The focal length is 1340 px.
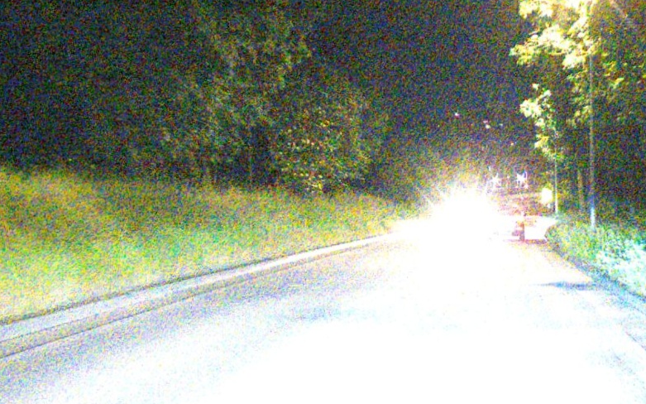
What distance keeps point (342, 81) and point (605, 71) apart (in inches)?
809

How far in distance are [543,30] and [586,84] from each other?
221 centimetres

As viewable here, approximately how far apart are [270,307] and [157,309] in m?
1.62

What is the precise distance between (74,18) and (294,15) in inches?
320

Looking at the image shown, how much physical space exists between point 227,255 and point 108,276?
8902mm

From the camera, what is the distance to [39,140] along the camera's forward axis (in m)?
67.6

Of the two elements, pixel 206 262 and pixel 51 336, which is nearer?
pixel 51 336

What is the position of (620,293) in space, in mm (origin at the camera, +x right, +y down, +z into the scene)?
(4913, 1440, 21688)

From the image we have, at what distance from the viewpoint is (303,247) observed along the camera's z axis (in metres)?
39.5

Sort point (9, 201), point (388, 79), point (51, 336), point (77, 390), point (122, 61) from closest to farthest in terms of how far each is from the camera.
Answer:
point (77, 390)
point (51, 336)
point (9, 201)
point (122, 61)
point (388, 79)

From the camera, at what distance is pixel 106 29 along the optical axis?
3176 centimetres

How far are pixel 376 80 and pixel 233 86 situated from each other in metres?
27.7

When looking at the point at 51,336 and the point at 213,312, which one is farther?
the point at 213,312

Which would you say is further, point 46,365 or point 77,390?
point 46,365

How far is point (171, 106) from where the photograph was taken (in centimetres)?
3283

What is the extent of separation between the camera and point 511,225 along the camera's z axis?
2337 inches

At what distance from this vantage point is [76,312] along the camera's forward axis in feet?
58.5

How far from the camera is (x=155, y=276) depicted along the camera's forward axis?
74.2ft

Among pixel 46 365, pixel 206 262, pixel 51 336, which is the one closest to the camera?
pixel 46 365

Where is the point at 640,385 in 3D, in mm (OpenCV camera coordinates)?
(2665, 1477, 11039)

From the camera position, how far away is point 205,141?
35233 millimetres

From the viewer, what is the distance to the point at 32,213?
944 inches

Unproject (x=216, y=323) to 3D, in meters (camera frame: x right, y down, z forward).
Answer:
(-1.36, 1.49, 17.61)
